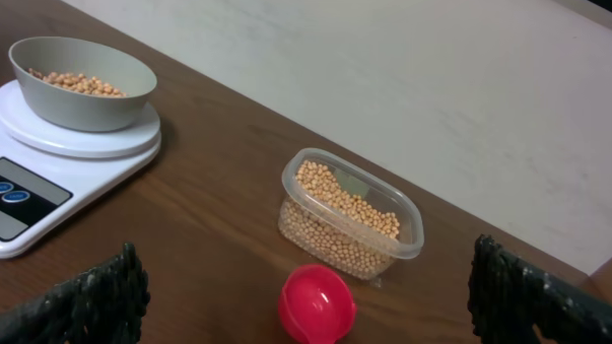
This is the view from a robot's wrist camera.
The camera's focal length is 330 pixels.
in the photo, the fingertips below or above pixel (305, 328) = Above
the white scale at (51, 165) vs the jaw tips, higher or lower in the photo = Higher
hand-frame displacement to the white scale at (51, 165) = Left: 9 inches, down: 2 inches, forward: 7 inches
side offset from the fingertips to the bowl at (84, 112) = Left: 7 inches
